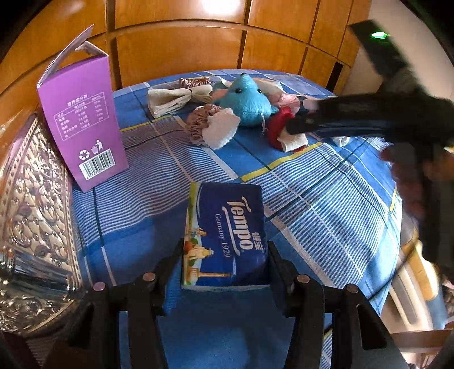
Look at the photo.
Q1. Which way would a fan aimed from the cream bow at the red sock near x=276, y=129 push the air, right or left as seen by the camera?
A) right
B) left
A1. A

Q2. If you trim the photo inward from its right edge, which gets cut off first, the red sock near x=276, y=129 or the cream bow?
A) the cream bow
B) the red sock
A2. B

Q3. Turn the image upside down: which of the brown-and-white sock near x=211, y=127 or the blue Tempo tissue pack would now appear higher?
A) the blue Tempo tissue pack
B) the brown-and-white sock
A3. A

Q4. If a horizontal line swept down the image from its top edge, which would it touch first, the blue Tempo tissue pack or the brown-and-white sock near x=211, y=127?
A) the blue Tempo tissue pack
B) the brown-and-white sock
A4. B

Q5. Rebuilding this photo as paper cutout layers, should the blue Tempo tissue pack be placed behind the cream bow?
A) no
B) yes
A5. A

